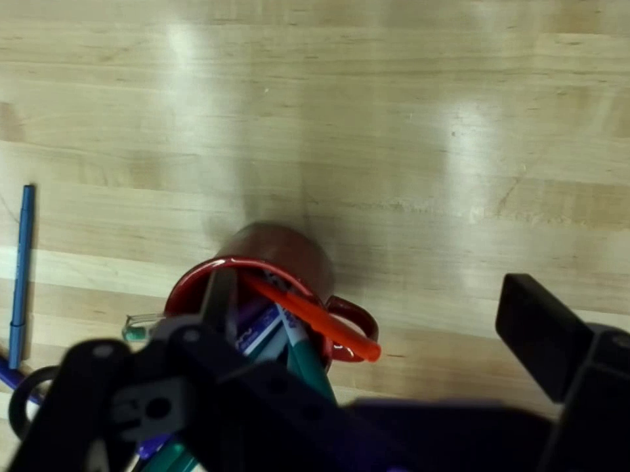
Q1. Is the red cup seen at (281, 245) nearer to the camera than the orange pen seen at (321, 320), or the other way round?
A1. The orange pen.

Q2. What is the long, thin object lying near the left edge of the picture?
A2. It is a blue pen or marker.

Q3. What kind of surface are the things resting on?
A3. A light wooden tabletop

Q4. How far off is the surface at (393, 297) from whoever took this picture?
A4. 31.9 cm.

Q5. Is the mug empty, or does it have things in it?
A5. It has things in it

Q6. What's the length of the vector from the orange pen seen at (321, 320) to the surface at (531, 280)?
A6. 9.8 cm.

